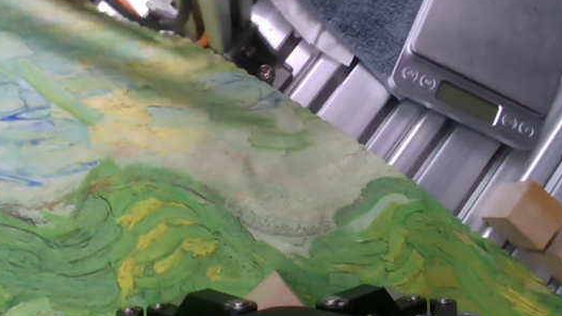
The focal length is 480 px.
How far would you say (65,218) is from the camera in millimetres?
292

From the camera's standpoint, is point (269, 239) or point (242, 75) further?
point (269, 239)

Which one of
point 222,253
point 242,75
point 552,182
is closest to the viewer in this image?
point 242,75

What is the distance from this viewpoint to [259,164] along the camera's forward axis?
1.001ft

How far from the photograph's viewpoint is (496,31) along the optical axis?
0.314 m

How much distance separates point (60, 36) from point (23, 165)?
3.14 inches

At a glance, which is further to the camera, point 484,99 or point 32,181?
point 484,99

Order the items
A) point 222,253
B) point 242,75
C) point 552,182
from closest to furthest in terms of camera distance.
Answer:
point 242,75
point 222,253
point 552,182

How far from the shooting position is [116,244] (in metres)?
0.294

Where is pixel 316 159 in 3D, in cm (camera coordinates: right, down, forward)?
(2.3, 0.1, 30.8)

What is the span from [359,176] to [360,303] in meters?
0.151

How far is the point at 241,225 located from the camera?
0.993ft

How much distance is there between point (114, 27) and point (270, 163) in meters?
0.123

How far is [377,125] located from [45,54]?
21.3cm

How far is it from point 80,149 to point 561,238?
306 millimetres

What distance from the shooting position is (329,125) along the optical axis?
30.5cm

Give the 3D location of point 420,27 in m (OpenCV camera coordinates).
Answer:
(0.091, -0.085, 0.309)

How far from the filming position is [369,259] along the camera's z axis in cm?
30.9

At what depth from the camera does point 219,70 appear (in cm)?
27.8

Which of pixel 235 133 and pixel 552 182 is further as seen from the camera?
pixel 552 182

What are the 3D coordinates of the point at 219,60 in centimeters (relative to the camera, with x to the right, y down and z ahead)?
(-3.5, -5.6, 27.8)

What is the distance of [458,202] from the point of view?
32.2 cm

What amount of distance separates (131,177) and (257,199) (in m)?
0.078
